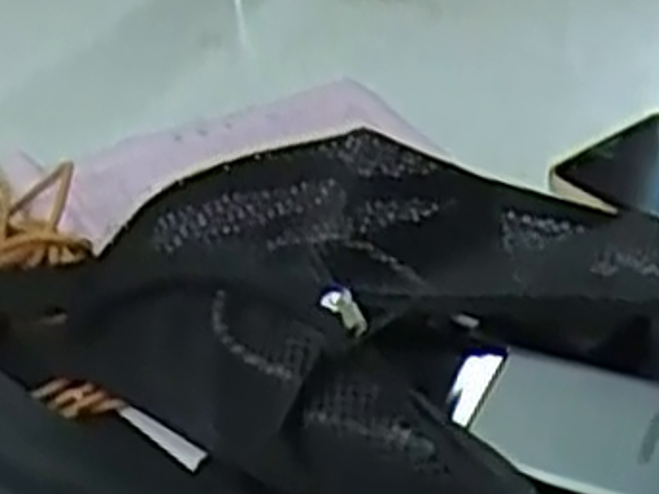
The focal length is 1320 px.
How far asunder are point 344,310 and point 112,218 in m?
0.193

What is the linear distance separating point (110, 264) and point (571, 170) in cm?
21.8

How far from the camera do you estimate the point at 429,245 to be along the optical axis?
1.712 ft

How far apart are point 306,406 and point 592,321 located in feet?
0.315

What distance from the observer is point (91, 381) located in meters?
0.495

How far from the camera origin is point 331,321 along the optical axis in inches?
16.96

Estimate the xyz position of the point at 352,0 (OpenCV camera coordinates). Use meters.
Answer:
(0.014, -0.146, 0.795)

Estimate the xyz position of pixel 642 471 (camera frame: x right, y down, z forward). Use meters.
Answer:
(0.092, 0.066, 0.382)

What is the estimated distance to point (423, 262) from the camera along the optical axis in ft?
1.710

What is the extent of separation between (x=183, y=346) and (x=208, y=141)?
0.671 ft

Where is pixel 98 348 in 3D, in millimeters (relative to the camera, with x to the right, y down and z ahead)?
(-85, 37, 485)

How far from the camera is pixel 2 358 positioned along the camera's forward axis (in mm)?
516

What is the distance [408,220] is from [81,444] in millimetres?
153

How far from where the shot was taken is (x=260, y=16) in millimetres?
833

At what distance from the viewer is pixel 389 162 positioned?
0.516 m

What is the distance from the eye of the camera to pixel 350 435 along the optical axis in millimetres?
407

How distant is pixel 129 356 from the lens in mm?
478
